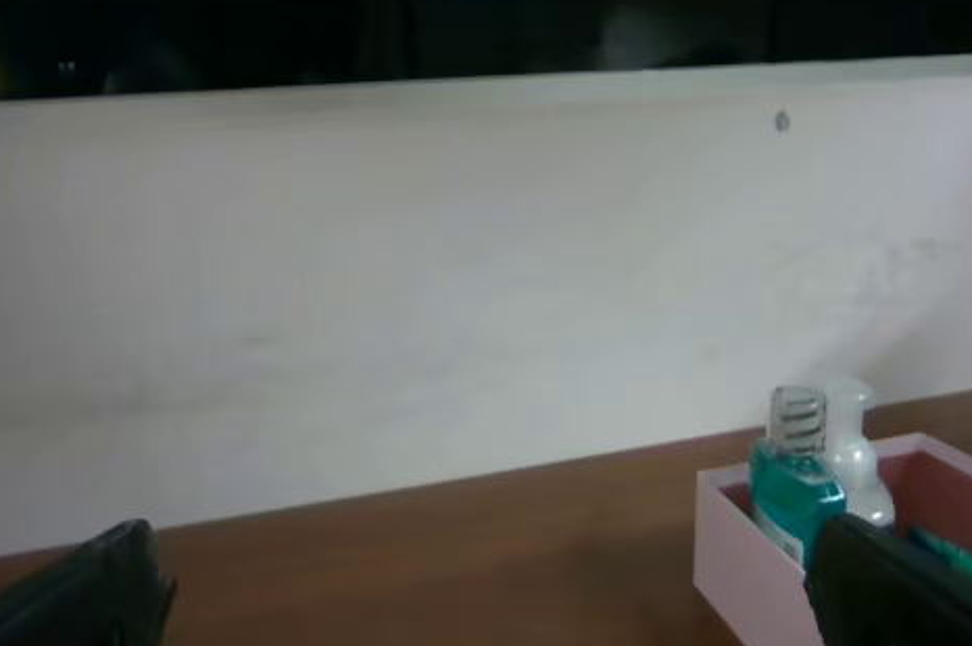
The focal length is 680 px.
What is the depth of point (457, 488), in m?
0.677
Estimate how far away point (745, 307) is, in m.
0.733
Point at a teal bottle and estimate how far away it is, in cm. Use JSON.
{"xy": [795, 486], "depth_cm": 38.9}
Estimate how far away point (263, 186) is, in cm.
58.8
